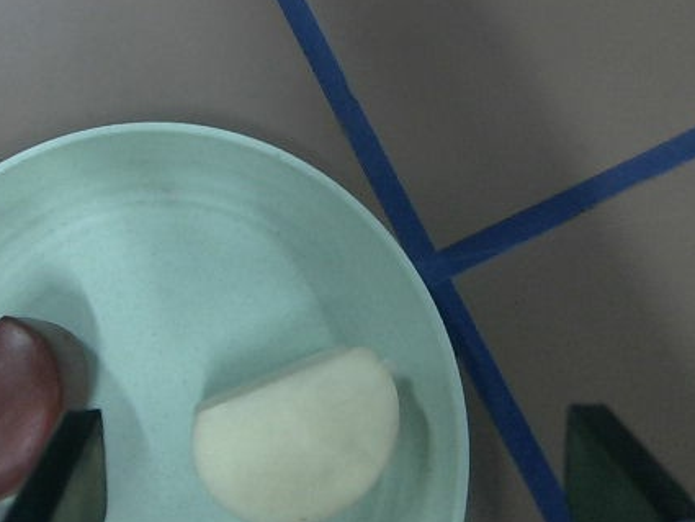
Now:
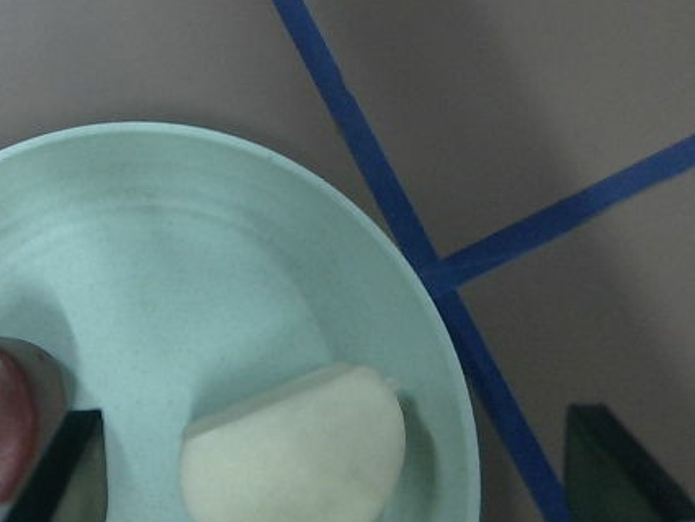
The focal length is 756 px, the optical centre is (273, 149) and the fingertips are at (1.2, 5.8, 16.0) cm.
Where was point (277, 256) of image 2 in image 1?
[284, 246]
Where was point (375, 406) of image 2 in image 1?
[371, 384]
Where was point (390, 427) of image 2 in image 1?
[384, 403]
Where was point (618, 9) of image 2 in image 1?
[618, 12]
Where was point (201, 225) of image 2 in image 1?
[215, 217]
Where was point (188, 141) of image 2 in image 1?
[203, 140]
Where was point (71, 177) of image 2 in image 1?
[94, 173]
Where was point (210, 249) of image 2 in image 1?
[222, 240]
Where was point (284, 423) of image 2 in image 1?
[288, 399]
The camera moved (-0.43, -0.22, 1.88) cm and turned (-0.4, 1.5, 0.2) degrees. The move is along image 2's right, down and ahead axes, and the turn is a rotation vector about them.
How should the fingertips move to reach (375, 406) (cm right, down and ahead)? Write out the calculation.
Same point in image 1: (371, 384)
Lens distortion: small
With the camera's turn undone = (371, 384) rotated by (0.4, -1.5, -0.2) degrees = (352, 377)
Parallax in y = 377 − 406 = -29 px
Pixels from centre = 377 − 149 = 228 px
Depth = (focal length × move down − pixels from centre × move ahead) ÷ parallax = (756 × (-0.22) − 228 × 1.88) ÷ (-29) = (-166.32 − 428.64) ÷ (-29) = -594.96 ÷ (-29) = 20.5 cm
Right of the camera = (x − centre x) × depth ÷ focal length = (375 − 273) × 20.5 ÷ 756 = 2.8 cm
Down from the camera = (y − centre y) × depth ÷ focal length = (406 − 149) × 20.5 ÷ 756 = 7.0 cm
From the fingertips = (right, down, depth) − fingertips = (2.8, 7.0, 20.5) − (1.2, 5.8, 16.0) = (1.6, 1.2, 4.5) cm
Between the fingers? no
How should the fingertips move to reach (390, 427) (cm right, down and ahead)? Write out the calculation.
Same point in image 1: (384, 403)
Lens distortion: small
With the camera's turn undone = (384, 403) rotated by (0.4, -1.5, -0.2) degrees = (364, 396)
Parallax in y = 396 − 427 = -31 px
Pixels from centre = 396 − 149 = 247 px
Depth = (focal length × move down − pixels from centre × move ahead) ÷ parallax = (756 × (-0.22) − 247 × 1.88) ÷ (-31) = (-166.32 − 464.36) ÷ (-31) = -630.68 ÷ (-31) = 20.3 cm
Right of the camera = (x − centre x) × depth ÷ focal length = (390 − 273) × 20.3 ÷ 756 = 3.1 cm
Down from the camera = (y − centre y) × depth ÷ focal length = (427 − 149) × 20.3 ÷ 756 = 7.5 cm
From the fingertips = (right, down, depth) − fingertips = (3.1, 7.5, 20.3) − (1.2, 5.8, 16.0) = (1.9, 1.7, 4.3) cm
Between the fingers? no
